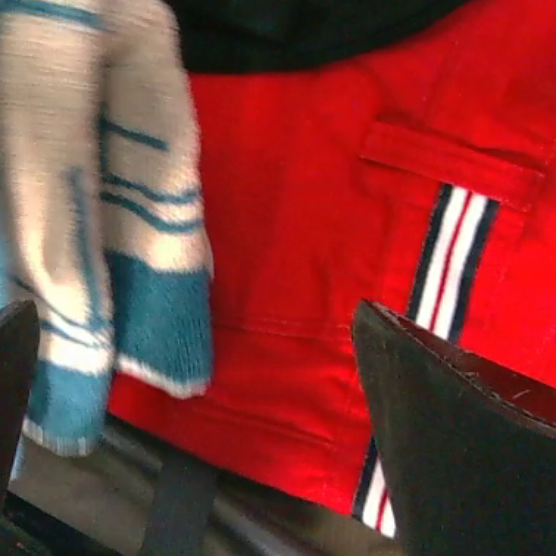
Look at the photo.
Within 4 cm, is the end effector aimed at the red garment near (x=340, y=155)? Yes or no?
Answer: no
What forward distance along the gripper's pointing direction separates the fingertips from the red garment near (x=340, y=155)?
Answer: 6.6 cm
